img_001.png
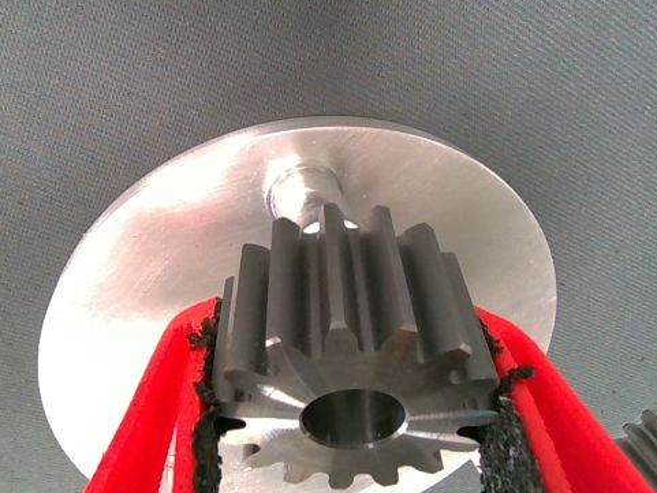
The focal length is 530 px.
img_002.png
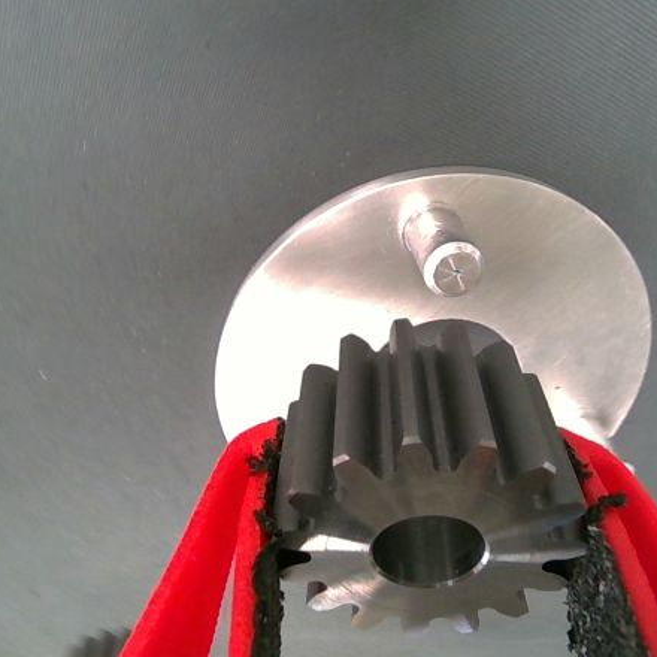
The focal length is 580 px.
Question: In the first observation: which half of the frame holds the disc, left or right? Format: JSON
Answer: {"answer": "left"}

